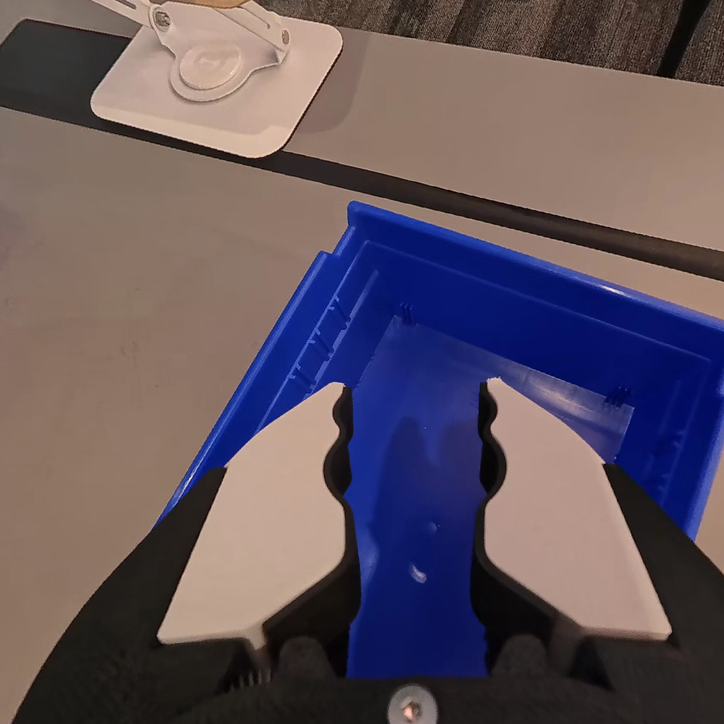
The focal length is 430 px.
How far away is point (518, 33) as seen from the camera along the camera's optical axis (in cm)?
145.6

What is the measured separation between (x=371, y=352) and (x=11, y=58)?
55.5 cm

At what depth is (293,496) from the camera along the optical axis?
0.283 feet

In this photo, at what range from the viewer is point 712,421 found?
172 mm

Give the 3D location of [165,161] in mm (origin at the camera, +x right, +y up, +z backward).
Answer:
(-176, 180, -457)

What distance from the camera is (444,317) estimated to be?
296 millimetres

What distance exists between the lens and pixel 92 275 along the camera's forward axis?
0.423m

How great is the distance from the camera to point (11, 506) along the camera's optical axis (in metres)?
0.351

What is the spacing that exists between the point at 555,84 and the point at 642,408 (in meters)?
0.303

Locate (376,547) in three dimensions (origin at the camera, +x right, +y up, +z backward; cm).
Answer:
(1.1, -12.2, -27.1)

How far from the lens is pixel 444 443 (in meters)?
0.287

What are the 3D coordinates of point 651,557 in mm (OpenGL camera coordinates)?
(49, -33, -63)

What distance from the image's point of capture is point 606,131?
35.7cm

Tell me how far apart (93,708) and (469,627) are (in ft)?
0.786

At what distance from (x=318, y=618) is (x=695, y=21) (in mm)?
904

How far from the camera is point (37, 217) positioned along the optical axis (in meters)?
0.465

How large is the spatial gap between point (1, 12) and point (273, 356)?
0.650 metres
